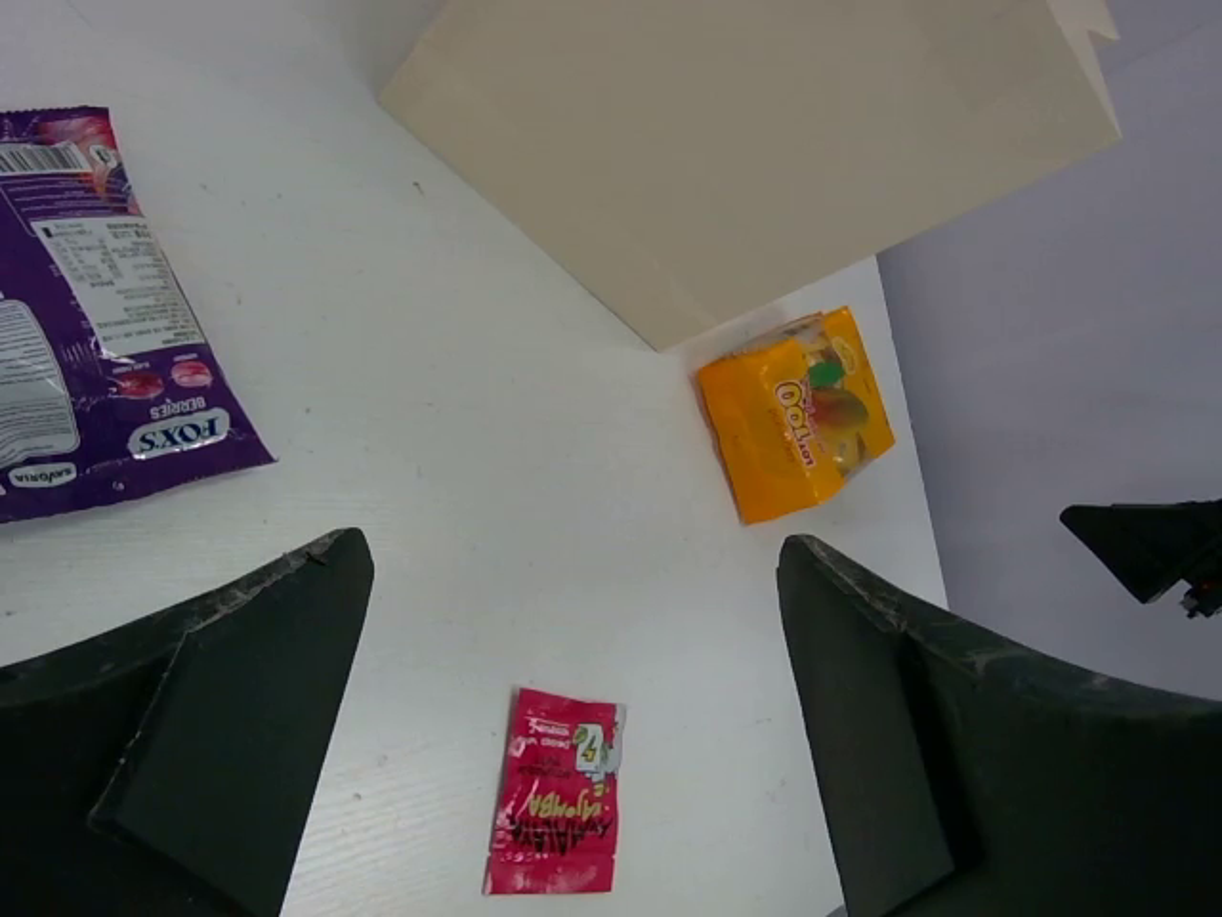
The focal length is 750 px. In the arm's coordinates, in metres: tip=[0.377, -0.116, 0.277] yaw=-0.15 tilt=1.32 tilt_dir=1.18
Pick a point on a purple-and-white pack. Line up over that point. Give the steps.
Purple-and-white pack: at (121, 409)
Going straight down, the gripper lands at: (204, 647)
Gap right in the picture ≈ -0.056 m
Gap up in the picture ≈ 0.089 m
Picture right, in the arm's axes = (cos(yaw), sin(yaw)) = (cos(-0.15), sin(-0.15)) = (0.989, -0.149)
Picture up, in the arm's axes = (-sin(yaw), cos(yaw)) = (0.149, 0.989)
Move = gap right * picture right + gap up * picture up = -0.056 * (0.989, -0.149) + 0.089 * (0.149, 0.989) = (-0.042, 0.096) m
New position = tip + move = (0.377, -0.116) + (-0.042, 0.096) = (0.335, -0.020) m
Length of the move = sqrt((-0.042)^2 + 0.096^2) = 0.105 m
Lined up already (within 0.02 m)? 0.105 >= 0.02, so no
